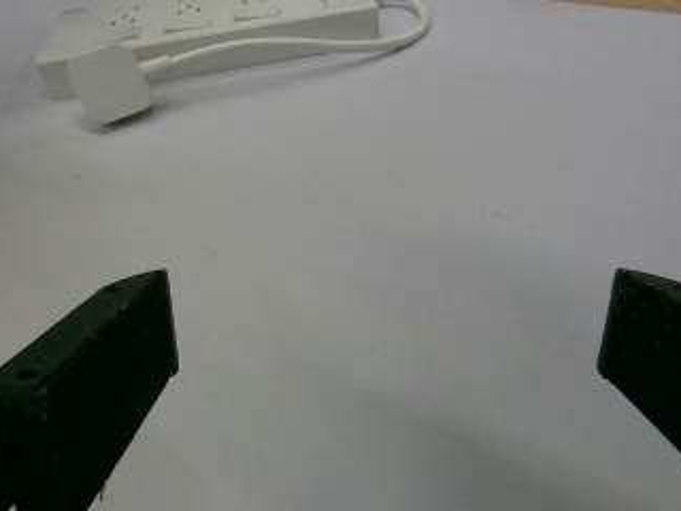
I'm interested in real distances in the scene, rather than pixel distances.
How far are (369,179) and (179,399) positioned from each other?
12.2 centimetres

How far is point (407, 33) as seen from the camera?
300 mm

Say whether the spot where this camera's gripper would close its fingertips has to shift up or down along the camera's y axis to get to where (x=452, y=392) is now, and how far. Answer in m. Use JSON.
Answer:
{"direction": "down", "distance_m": 0.036}

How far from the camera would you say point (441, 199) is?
200 mm

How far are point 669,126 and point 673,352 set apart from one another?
0.639ft

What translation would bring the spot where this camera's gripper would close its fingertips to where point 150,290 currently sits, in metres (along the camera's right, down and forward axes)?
(-0.043, 0.000, -0.030)

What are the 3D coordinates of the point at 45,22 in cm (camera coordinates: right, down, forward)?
(-24.8, -19.6, 38.7)

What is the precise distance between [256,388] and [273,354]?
0.013 meters

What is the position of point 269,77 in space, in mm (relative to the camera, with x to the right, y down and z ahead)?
(-44, -111, 287)

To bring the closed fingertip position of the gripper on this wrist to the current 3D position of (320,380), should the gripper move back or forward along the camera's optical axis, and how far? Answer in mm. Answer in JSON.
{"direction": "forward", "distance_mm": 35}

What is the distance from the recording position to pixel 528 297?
0.162 m

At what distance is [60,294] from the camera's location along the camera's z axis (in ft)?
0.595

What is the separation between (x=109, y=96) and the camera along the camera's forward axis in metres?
0.253

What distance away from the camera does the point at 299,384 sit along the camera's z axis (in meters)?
0.147

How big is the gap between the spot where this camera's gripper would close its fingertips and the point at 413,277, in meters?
0.062

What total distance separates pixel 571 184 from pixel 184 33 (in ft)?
0.781

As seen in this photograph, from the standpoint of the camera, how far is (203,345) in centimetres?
16.0

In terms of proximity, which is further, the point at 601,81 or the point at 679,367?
the point at 601,81

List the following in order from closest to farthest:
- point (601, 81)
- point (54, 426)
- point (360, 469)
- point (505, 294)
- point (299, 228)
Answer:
point (54, 426) < point (360, 469) < point (505, 294) < point (299, 228) < point (601, 81)

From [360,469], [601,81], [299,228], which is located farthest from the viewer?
[601,81]

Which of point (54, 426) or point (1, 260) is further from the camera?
point (1, 260)

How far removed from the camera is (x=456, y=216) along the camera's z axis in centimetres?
19.2

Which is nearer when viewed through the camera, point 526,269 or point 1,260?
point 526,269

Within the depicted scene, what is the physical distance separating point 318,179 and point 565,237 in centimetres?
10.8

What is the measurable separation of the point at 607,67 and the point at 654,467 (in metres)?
0.227

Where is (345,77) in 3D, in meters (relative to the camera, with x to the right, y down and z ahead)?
(0.003, -0.108, 0.279)

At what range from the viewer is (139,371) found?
7.8cm
